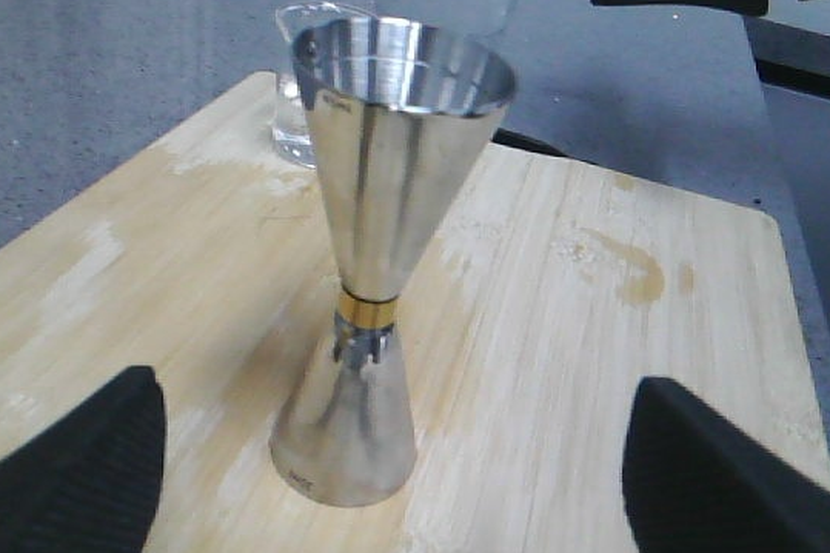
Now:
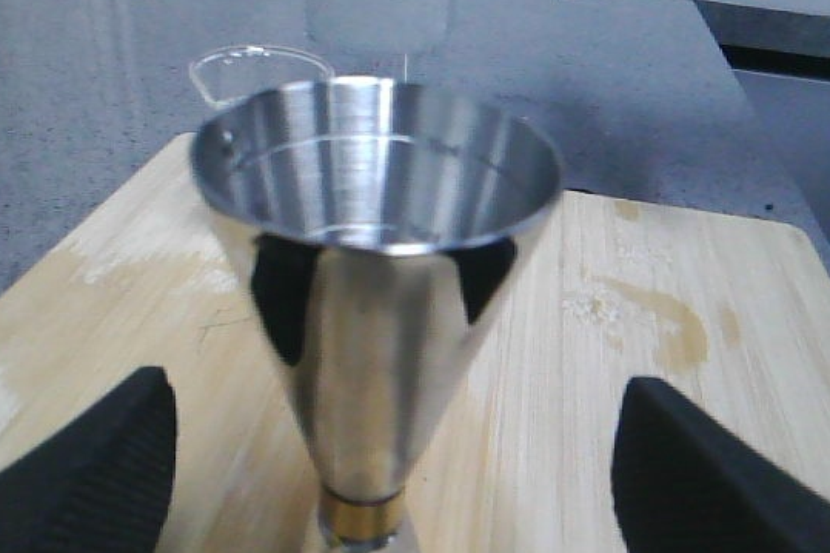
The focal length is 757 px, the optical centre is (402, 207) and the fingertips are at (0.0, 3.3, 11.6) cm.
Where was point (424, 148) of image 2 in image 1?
[434, 71]
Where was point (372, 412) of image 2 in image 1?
[380, 224]
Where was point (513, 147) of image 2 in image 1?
[488, 70]
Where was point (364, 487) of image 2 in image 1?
[369, 287]
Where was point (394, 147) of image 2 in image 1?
[416, 69]
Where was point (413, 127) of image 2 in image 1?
[429, 56]
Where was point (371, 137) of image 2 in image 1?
[402, 61]
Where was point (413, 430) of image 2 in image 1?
[404, 244]
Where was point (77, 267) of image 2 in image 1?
[168, 161]
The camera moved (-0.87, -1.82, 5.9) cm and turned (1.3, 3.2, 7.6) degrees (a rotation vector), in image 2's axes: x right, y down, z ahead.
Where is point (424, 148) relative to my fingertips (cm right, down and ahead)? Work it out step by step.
In image 1: (434, 71)
Lens distortion: small
Corrected for the turn = (434, 71) rotated by (-1.3, -3.2, -7.6) degrees = (375, 88)
Shift in y = 88 - 148 = -60 px
Pixels from centre = 88 - 207 = -119 px
Depth = (focal length * move down - pixels from centre * move ahead) / shift = (757 * (-1.82) - (-119) * 5.9) / (-60) = (-1377.74 - (-702.1)) / (-60) = -675.64 / (-60) = 11.3 cm
Right of the camera = (x - centre x) * depth / focal length = (424 - 402) * 11.3 / 757 = 0.3 cm
Down from the camera = (y - centre y) * depth / focal length = (148 - 207) * 11.3 / 757 = -0.9 cm
Offset = (right, down, depth) - fingertips = (0.3, -0.9, 11.3) - (0.0, 3.3, 11.6) = (0.3, -4.2, -0.3) cm
If I closed now, would that point be between the fingertips? no
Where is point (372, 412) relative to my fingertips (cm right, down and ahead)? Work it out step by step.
In image 1: (380, 224)
Lens distortion: small
Corrected for the turn = (380, 224) rotated by (-1.3, -3.2, -7.6) degrees = (341, 247)
Shift in y = 247 - 412 = -165 px
Pixels from centre = 247 - 207 = 40 px
Depth = (focal length * move down - pixels from centre * move ahead) / shift = (757 * (-1.82) - 40 * 5.9) / (-165) = (-1377.74 - 236) / (-165) = -1613.74 / (-165) = 9.8 cm
Right of the camera = (x - centre x) * depth / focal length = (372 - 402) * 9.8 / 757 = -0.4 cm
Down from the camera = (y - centre y) * depth / focal length = (412 - 207) * 9.8 / 757 = 2.7 cm
Offset = (right, down, depth) - fingertips = (-0.4, 2.7, 9.8) - (0.0, 3.3, 11.6) = (-0.4, -0.6, -1.8) cm
If I closed now, would that point be between the fingertips? maybe
